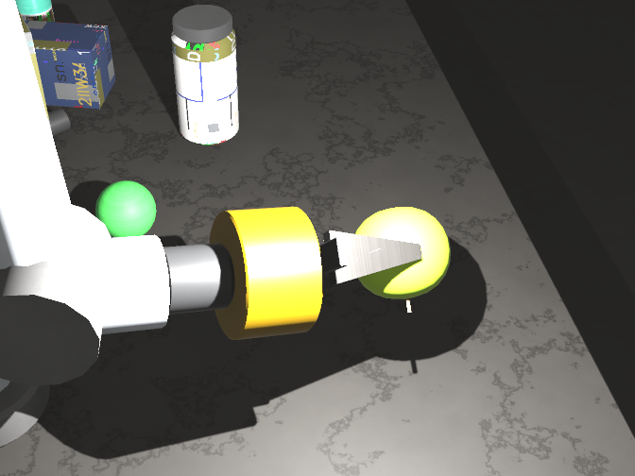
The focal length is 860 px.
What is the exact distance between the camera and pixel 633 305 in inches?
82.71

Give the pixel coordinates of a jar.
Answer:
(205,74)

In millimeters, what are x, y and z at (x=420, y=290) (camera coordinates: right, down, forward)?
(69, 35, 588)

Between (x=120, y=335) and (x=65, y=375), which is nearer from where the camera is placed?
(x=65, y=375)

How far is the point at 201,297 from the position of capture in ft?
1.741

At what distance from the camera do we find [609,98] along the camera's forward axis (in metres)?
2.814

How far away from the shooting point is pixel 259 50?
1.109 meters

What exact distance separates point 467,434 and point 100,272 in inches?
12.56

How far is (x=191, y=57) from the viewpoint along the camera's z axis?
2.851ft

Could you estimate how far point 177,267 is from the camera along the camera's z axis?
20.60 inches

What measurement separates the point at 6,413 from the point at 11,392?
0.059 ft

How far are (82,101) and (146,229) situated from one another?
263 mm

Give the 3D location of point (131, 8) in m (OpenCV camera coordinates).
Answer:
(-0.259, -0.321, 1.194)

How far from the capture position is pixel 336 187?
0.894m

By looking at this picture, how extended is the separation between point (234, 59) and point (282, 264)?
1.406 ft

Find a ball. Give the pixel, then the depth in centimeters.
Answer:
(126,209), 78.4 centimeters

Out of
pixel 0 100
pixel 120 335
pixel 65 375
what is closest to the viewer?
pixel 0 100

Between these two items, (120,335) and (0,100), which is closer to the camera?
(0,100)

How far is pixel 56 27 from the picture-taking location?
0.988m
